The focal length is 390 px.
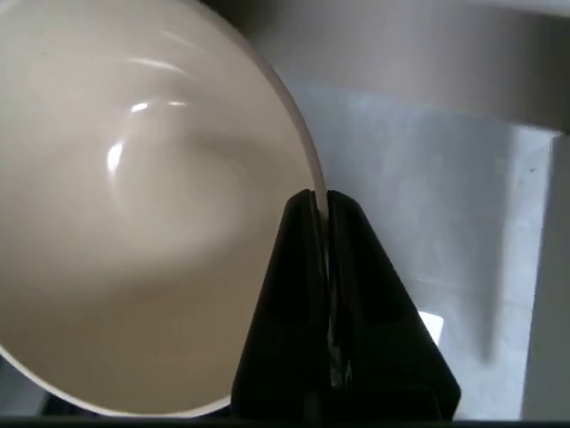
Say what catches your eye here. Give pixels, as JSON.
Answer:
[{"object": "bowl", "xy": [118, 203]}]

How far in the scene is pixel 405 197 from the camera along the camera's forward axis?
1.938ft

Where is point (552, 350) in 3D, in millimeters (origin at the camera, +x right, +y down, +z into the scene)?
(309, 157, 442)

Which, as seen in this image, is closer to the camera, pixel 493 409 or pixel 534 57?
pixel 534 57

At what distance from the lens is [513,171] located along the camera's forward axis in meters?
0.562

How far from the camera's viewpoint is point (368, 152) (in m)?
0.588

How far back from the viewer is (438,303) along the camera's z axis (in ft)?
1.998

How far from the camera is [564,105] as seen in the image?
1.371 ft

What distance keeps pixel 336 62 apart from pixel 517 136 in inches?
12.02

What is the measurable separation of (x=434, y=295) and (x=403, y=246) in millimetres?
92

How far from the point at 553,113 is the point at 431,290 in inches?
11.95

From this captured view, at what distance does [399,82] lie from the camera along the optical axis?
0.437 meters

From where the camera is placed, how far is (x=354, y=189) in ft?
1.971

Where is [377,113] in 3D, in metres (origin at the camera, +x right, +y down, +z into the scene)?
(0.137, -0.150, 0.578)

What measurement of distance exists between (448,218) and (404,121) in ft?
0.524

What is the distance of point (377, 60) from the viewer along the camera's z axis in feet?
1.430
